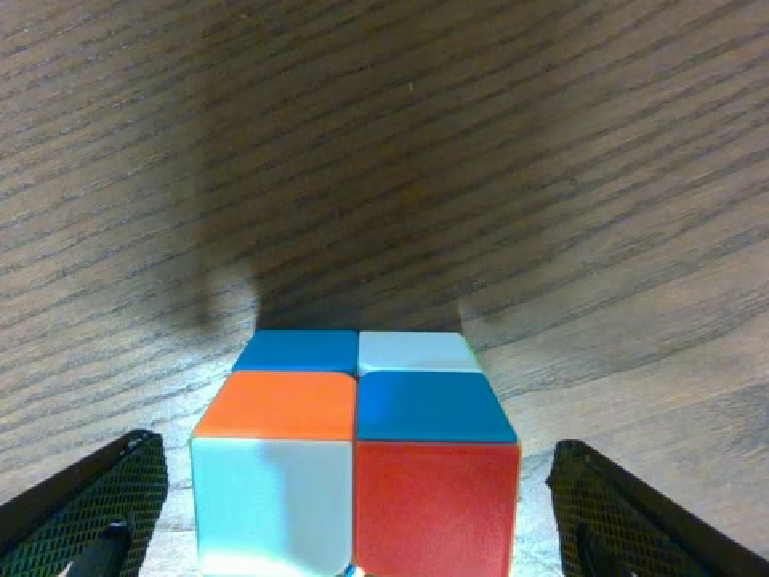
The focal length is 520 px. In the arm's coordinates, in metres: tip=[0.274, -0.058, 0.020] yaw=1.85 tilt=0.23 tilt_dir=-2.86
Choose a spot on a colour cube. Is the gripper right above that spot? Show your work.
Colour cube: at (356, 473)
Spot straight below the gripper: (353, 477)
Error right in the picture ≈ 0.001 m
Error up in the picture ≈ 0.011 m
Picture right, in the arm's axes = (cos(yaw), sin(yaw)) = (cos(1.85), sin(1.85)) = (-0.276, 0.961)
Picture up, in the arm's axes = (-sin(yaw), cos(yaw)) = (-0.961, -0.276)
Move = error right * picture right + error up * picture up = 0.001 * (-0.276, 0.961) + 0.011 * (-0.961, -0.276) = (-0.011, -0.002) m
Target = tip + move = (0.274, -0.058) + (-0.011, -0.002) = (0.263, -0.060) m
Length of the move = sqrt((-0.011)^2 + (-0.002)^2) = 0.011 m
Lined up (within 0.02 m)? 0.011 < 0.02, so yes
